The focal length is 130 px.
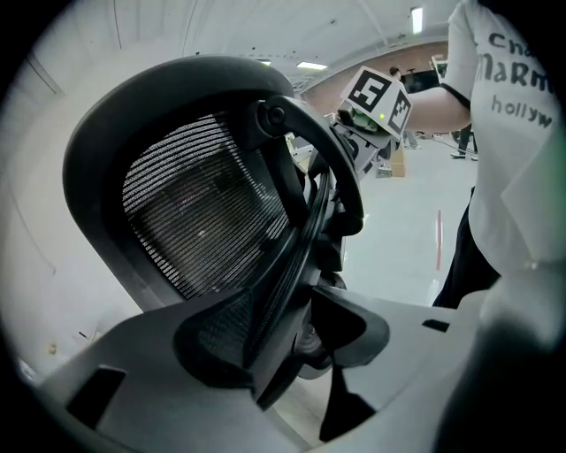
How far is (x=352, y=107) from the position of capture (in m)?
0.152

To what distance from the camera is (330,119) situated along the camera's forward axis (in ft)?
7.384

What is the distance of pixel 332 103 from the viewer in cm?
383.4

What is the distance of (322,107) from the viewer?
4.186 m
